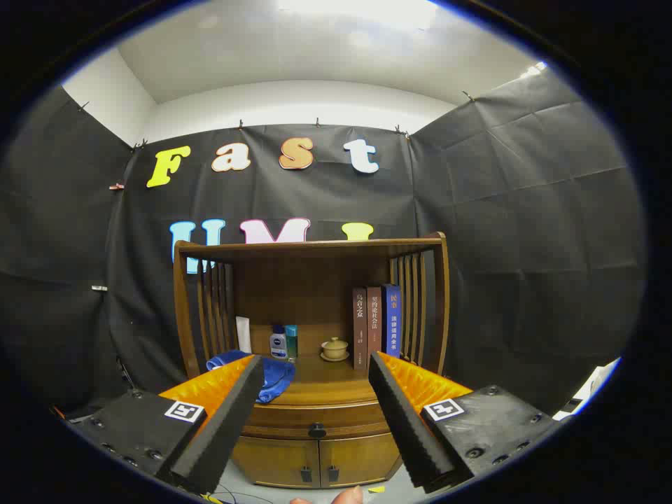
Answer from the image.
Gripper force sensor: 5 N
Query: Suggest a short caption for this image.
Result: Gripper facing a wooden cabinet
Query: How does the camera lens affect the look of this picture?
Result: It gives a wide fisheye view with a dark rounded border around the scene.
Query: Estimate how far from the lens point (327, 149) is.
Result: 138.9 cm.
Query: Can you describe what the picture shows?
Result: A two-fingered gripper points toward a wooden cabinet holding books, bottles, a lidded cup and a blue cloth, with black sheeting and colorful letters on the wall behind it.
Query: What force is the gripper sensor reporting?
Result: The gripper force sensor reads 5 N.
